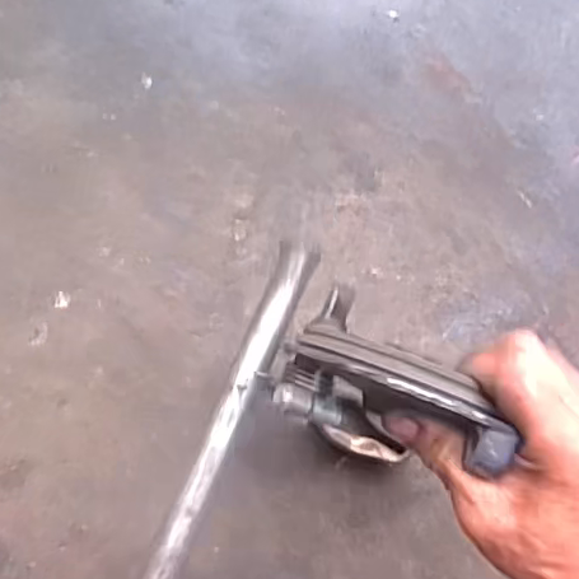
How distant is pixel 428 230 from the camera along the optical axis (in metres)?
0.52

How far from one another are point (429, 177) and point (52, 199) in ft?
0.87

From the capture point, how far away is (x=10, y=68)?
0.49 metres

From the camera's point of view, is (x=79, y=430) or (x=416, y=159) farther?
(x=416, y=159)

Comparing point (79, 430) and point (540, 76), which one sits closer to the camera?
point (79, 430)

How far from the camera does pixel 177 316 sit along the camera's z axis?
0.49 meters

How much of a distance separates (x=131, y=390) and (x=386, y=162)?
239 millimetres

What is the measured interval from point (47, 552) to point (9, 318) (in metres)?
0.16

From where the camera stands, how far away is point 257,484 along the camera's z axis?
47.8 cm

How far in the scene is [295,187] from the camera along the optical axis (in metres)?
0.51

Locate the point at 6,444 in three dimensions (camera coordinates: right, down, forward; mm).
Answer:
(-188, 103, 470)

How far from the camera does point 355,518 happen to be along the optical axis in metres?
0.48

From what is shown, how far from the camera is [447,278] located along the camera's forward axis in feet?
1.70

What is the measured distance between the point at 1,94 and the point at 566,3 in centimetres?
41.5

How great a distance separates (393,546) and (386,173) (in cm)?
25.6

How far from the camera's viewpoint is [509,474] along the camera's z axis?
0.32 m

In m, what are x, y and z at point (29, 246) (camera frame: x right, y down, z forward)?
(-0.176, -0.029, 0.480)

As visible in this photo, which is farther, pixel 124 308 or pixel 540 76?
pixel 540 76

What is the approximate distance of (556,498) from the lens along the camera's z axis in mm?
299

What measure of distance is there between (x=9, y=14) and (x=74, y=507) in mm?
340

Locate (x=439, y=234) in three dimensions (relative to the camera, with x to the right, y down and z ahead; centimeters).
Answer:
(10.6, -3.9, 52.2)
